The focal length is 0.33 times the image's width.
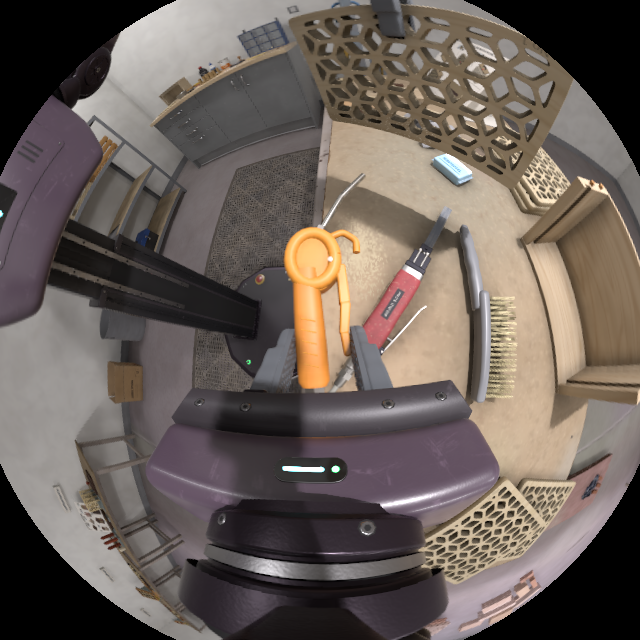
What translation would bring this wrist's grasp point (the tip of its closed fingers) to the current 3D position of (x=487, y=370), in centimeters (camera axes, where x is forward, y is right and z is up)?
(5.8, 22.9, -5.5)

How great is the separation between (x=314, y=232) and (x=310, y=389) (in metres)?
0.119

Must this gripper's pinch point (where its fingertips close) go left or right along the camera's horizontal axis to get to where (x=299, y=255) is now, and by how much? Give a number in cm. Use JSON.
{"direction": "left", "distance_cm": 1.8}

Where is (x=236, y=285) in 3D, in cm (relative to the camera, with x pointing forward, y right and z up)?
(127.7, -53.8, 22.2)

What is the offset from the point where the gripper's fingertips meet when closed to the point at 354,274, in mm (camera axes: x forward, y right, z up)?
(167, 53, 87)

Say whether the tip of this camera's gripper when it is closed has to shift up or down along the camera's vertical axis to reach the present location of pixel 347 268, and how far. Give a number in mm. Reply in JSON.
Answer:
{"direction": "up", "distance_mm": 98}

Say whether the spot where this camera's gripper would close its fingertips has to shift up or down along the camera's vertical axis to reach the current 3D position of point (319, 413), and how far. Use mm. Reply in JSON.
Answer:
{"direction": "down", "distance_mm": 16}

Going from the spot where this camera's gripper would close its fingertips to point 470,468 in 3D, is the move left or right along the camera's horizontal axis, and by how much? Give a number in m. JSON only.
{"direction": "right", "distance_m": 0.038}

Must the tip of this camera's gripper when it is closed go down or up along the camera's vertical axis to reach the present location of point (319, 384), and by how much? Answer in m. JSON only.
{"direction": "down", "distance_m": 0.031}

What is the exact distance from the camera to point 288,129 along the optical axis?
4.824 ft

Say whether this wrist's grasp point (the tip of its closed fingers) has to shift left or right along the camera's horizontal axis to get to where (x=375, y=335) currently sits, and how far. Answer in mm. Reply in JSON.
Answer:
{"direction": "right", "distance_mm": 70}

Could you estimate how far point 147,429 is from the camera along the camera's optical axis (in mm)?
1369

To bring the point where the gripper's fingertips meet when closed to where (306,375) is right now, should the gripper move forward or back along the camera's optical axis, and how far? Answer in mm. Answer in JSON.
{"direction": "back", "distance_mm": 20}

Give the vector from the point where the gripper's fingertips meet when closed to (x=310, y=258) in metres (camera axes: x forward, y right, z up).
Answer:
(-0.006, -0.010, 0.062)

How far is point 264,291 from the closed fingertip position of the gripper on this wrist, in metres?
0.800

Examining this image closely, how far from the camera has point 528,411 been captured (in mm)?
211

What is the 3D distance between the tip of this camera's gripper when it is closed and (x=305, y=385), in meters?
0.039

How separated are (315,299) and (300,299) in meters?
0.011

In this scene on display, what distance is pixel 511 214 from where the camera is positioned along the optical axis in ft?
0.871

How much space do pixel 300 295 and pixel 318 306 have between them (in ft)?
0.050
